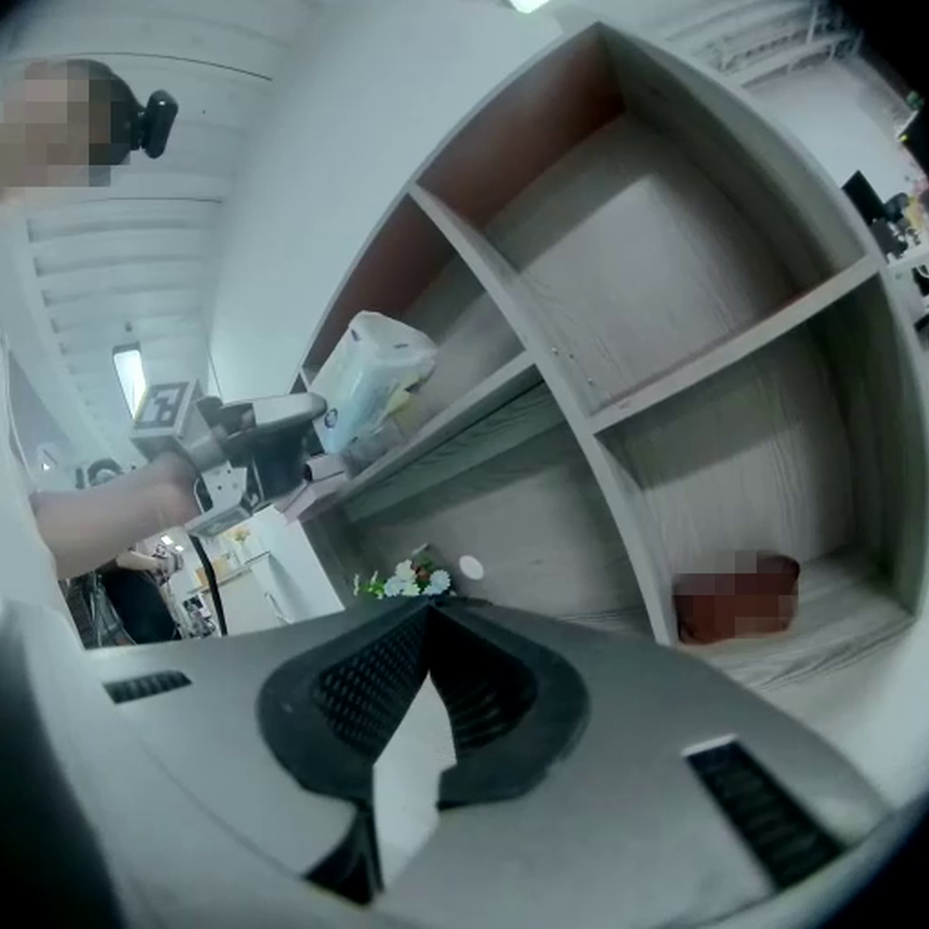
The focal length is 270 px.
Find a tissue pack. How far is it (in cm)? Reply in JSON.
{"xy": [371, 380], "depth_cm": 23.8}
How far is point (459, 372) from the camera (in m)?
0.38
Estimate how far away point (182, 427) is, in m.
0.19
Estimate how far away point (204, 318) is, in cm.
153.3
